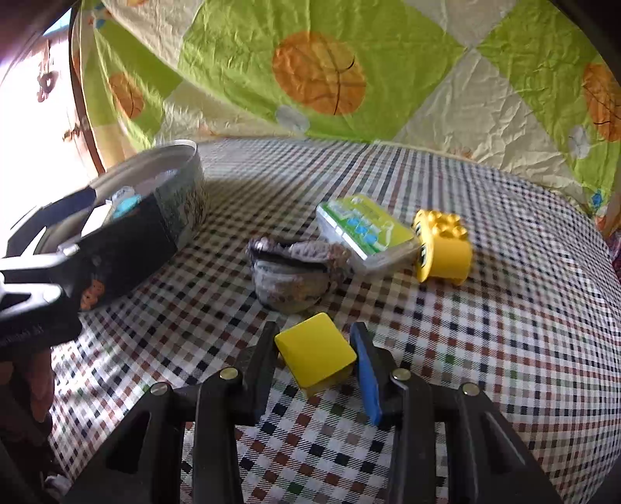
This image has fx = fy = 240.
Operator: What is the distance between the camera and the checked desk cloth seen at column 504, row 349? Roughly is fine.
Robot: Around 12 centimetres
Operator: the depth at the point at column 437, row 333? Roughly is fine.
Robot: Around 14 centimetres
Operator: What's the z-distance of the point at column 210, row 152 from the camera? Roughly is fine.
Robot: Around 40 centimetres
Operator: Based on this photo, what's the distance between the point at column 476, row 377 and the checked desk cloth seen at column 504, row 349? Roughly is fine.
Robot: Around 3 centimetres
Operator: Range to the point at column 214, row 306? Roughly is fine.
Robot: Around 16 centimetres
